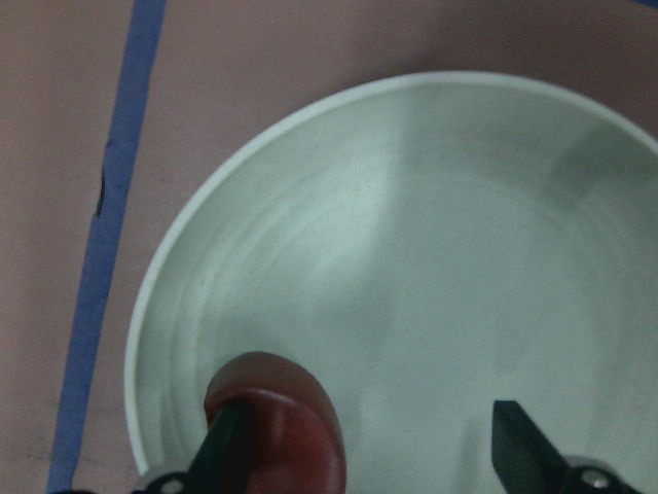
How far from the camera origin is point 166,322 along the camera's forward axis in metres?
0.151

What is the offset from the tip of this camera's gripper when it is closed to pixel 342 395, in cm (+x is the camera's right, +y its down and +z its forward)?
(-0.8, -0.4, 1.3)

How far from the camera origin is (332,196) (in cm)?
15.9

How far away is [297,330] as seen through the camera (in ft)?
0.553

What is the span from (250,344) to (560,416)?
11.9 centimetres

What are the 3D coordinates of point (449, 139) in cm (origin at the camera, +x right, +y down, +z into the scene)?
(3.7, -3.4, 15.2)

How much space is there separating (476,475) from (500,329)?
0.058 meters

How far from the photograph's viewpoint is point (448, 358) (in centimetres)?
17.3

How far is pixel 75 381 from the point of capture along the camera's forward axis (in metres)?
0.173

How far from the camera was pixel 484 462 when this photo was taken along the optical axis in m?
0.180

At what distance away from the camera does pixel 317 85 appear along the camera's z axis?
0.157 metres

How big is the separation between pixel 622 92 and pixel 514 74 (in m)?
0.038

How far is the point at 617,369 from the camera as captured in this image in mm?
174

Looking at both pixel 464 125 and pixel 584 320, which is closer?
pixel 464 125

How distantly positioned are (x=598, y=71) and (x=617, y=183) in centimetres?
3.9

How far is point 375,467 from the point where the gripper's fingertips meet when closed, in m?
0.031

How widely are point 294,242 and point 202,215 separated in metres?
0.035

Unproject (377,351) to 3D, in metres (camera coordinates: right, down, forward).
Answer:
(0.016, 0.038, 0.171)

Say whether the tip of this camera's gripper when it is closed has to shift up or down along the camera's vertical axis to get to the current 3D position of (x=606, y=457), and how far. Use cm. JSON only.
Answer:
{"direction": "down", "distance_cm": 2.1}

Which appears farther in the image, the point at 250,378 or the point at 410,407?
the point at 410,407

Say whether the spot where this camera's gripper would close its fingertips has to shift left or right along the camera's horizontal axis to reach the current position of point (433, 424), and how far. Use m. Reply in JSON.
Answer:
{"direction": "right", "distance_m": 0.025}

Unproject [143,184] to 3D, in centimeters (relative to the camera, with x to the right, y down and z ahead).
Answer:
(-6.4, -2.1, 16.1)

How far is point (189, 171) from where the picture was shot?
0.526ft

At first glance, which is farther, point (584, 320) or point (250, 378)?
point (584, 320)

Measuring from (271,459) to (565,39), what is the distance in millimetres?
162
